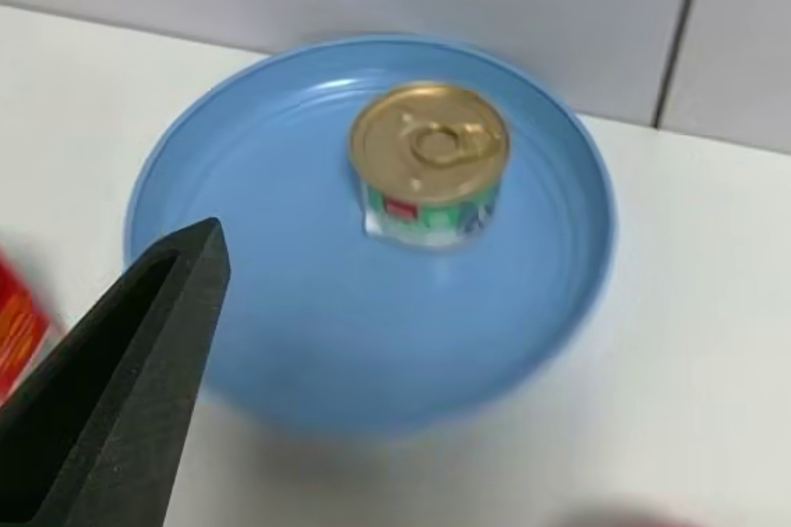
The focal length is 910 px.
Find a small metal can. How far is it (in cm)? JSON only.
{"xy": [431, 135], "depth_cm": 37.5}
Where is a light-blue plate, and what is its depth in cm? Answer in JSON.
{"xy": [382, 333], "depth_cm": 36.9}
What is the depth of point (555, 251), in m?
0.387
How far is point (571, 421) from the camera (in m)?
0.355
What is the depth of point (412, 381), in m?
0.357
